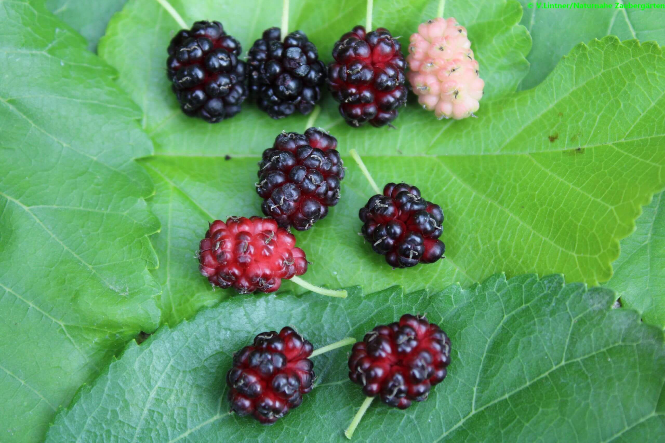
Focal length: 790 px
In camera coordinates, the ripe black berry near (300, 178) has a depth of 14.0 cm.
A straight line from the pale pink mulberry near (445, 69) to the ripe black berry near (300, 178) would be 3.5 cm long.
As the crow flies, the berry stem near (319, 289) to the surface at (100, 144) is 5.0 cm.
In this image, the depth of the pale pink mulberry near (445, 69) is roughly 14.7 cm.
